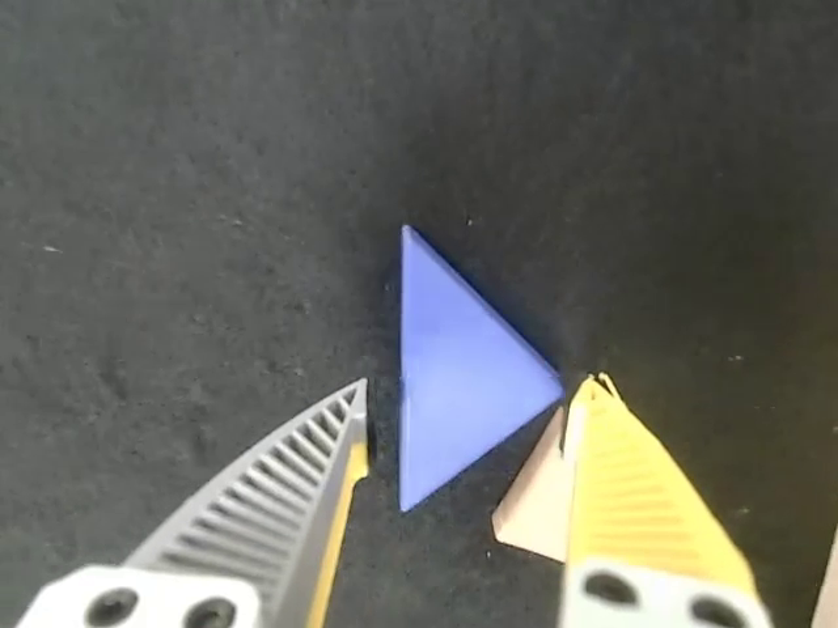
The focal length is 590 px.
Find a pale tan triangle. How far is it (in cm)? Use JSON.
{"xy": [530, 520], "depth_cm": 13.6}
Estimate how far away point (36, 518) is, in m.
0.141
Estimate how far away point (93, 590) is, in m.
0.071
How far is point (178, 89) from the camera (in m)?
0.102
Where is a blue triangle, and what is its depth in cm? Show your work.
Location: (475, 382)
Edge pixels: (402, 368), (554, 370)
Apparent size = sqrt((554 - 402)^2 + (370 - 368)^2) = 152 px
Actual size ≈ 3.1 cm
Distance = focal length * actual size / apparent size = 590 * 3.1 / 152 = 12.0 cm
